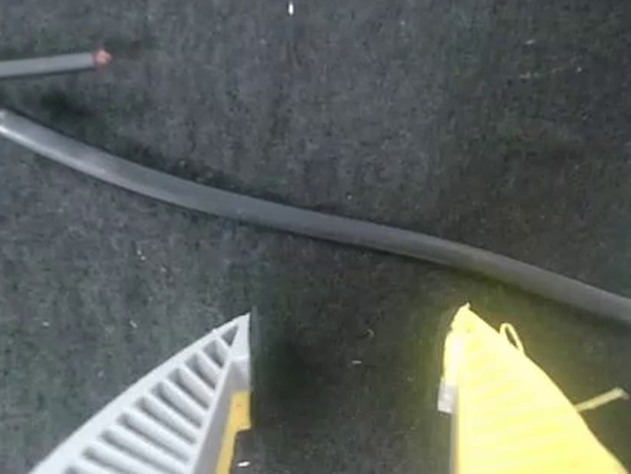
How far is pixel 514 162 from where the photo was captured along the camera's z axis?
0.131m

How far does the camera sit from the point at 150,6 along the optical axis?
0.411ft

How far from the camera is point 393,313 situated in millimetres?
133

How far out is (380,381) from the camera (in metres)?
0.134

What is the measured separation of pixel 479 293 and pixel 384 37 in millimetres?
52

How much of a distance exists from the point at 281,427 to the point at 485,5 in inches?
3.48

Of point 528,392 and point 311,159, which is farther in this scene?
point 311,159

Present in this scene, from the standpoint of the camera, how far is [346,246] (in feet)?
0.431

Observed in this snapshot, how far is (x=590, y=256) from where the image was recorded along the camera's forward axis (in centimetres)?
13.4

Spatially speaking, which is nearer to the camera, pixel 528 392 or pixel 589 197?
pixel 528 392

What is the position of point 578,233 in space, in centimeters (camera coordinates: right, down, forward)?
(5.1, -0.1, 13.3)

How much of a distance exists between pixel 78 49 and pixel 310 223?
52mm

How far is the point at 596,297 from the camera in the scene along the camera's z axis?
0.435 feet

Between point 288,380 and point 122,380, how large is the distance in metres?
0.031

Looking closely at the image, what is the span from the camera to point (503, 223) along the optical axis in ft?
0.434

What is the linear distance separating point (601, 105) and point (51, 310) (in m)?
0.111

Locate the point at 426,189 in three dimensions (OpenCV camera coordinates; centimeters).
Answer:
(2.1, -0.9, 13.1)

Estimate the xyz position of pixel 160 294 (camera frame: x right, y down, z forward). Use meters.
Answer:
(-0.029, 0.011, 0.131)

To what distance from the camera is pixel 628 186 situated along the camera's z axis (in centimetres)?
13.3

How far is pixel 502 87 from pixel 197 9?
0.058m
